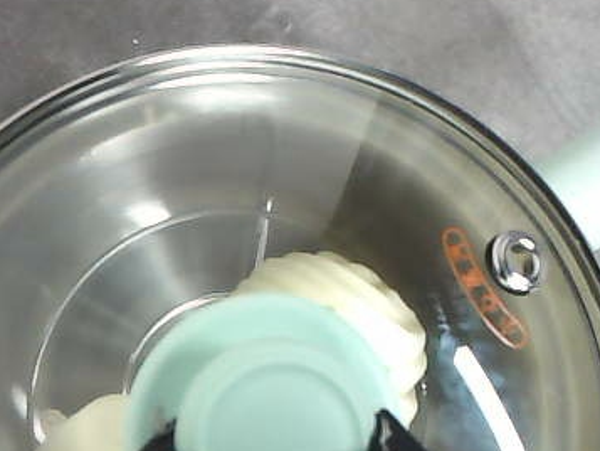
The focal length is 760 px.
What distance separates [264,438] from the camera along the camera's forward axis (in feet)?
0.342

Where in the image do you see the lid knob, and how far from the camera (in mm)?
(269, 443), 104 mm

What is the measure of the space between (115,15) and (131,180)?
166 millimetres

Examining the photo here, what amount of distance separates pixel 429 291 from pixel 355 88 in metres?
0.047

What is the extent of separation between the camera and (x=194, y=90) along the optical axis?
158 millimetres

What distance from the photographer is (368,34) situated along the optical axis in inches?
12.69

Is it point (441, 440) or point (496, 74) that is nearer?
point (441, 440)

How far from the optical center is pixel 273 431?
0.343 ft

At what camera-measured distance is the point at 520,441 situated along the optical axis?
16.3 centimetres

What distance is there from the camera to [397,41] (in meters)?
0.324

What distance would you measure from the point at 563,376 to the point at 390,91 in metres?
0.070

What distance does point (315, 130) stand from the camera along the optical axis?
16.8cm

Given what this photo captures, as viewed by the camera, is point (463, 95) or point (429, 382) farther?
point (463, 95)

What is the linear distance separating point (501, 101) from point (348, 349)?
0.238 metres

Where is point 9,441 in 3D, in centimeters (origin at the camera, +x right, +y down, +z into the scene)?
(-6.3, 4.7, 16.3)

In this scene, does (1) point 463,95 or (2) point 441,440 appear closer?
(2) point 441,440

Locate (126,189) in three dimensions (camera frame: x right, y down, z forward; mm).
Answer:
(-37, -8, 164)

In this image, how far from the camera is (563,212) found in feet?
0.526
